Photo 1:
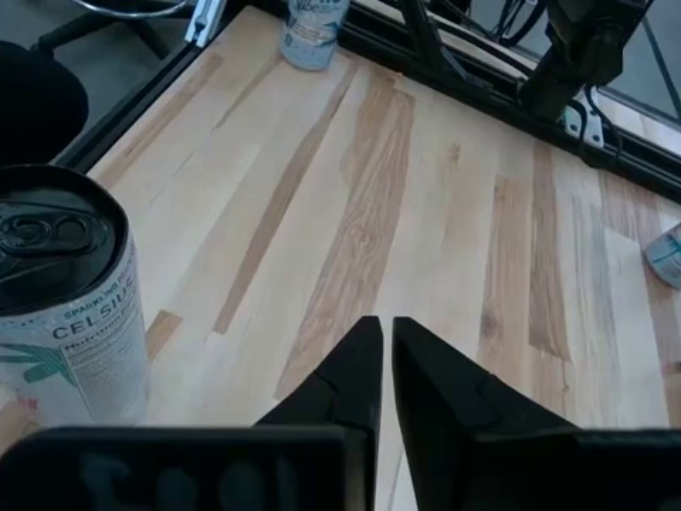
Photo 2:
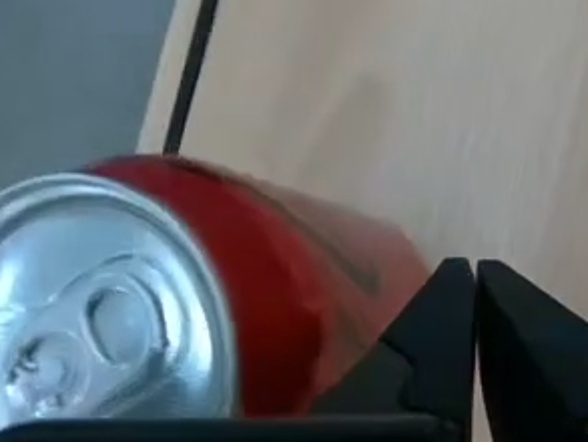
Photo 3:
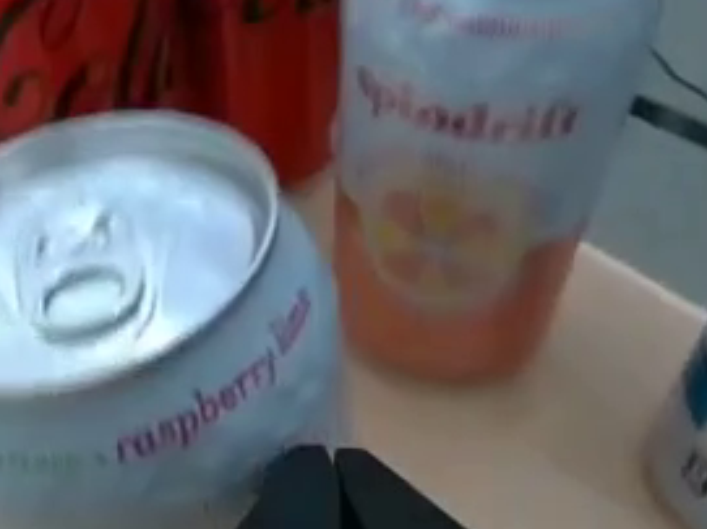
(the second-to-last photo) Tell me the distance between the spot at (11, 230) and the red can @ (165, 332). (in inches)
I'd say 1.2 inches.
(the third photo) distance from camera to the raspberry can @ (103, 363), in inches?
Looks like 4.0 inches.
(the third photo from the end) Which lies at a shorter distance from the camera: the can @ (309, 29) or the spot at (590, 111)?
That's the can @ (309, 29).
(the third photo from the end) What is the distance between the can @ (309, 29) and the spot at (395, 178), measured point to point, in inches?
roughly 6.5 inches
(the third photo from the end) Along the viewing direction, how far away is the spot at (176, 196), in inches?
Depth: 13.6 inches.
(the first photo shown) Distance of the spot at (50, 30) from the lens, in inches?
About 62.8 inches.
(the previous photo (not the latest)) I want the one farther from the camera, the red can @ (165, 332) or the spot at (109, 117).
The more distant is the spot at (109, 117).
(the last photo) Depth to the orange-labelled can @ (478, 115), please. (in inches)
About 6.7 inches from the camera.
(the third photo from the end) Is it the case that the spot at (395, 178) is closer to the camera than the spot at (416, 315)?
No.
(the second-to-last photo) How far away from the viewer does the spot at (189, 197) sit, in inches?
Close to 4.1 inches.
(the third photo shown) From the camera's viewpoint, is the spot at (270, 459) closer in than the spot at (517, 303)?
Yes.
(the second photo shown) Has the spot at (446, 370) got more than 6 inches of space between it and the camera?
No.
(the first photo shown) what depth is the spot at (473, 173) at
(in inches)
Somewhere near 18.4 inches.
